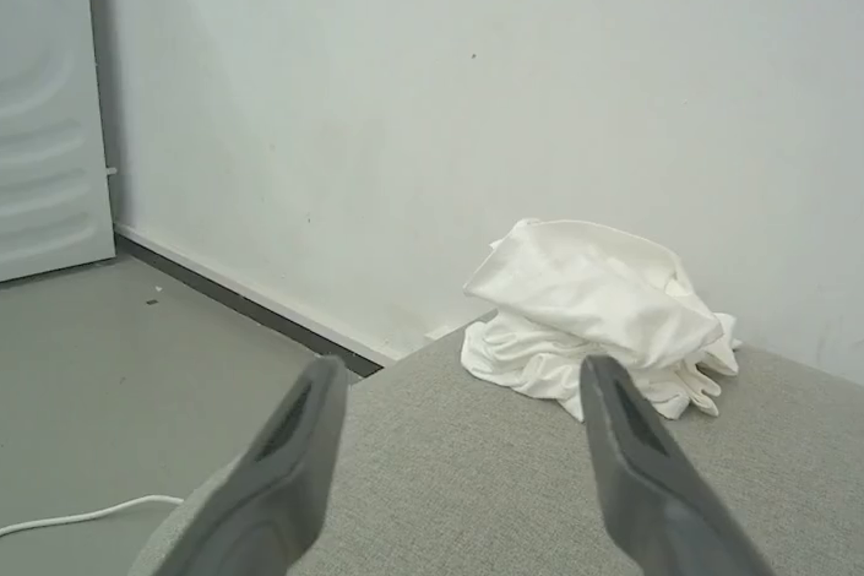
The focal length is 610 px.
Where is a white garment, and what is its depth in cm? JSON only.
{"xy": [588, 288], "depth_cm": 40.3}
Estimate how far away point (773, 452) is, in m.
0.390
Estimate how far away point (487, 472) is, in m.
0.359
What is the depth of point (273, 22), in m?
1.008
